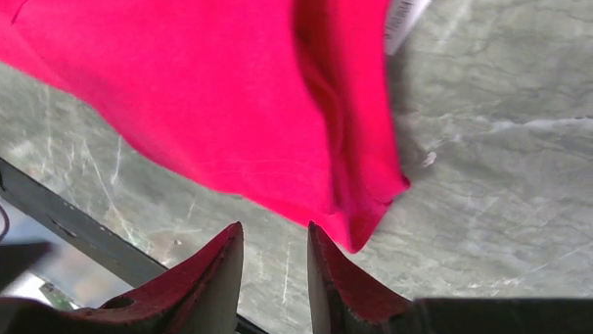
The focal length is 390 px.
To reach the small white label at pixel (407, 6), which way would the red cloth at pixel (233, 64) need to slide across the image, right or left?
Answer:
Right.
Suppose the gripper extends 98 mm forward. Do the fingertips end up beyond the point level with the small white label at pixel (407, 6)?
Answer:
Yes.
